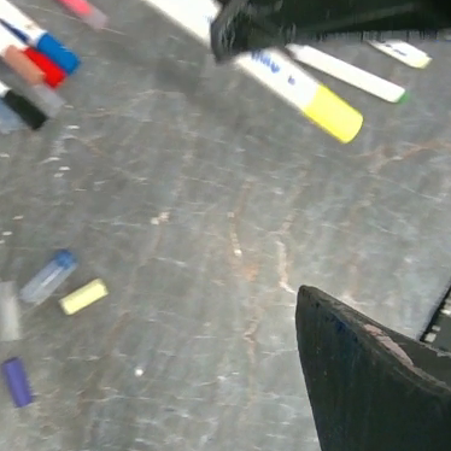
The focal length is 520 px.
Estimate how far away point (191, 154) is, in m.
0.386
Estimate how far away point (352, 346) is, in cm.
10.6
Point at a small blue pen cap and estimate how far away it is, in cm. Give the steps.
Position in the image: (17, 382)
Opposite edges: (9, 360), (24, 405)
Apparent size = sqrt((24 - 9)^2 + (405 - 360)^2) = 47 px
Physical size: about 3.1 cm
Distance = focal length * physical size / apparent size = 520 * 3.1 / 47 = 34.3 cm
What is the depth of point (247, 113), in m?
0.395
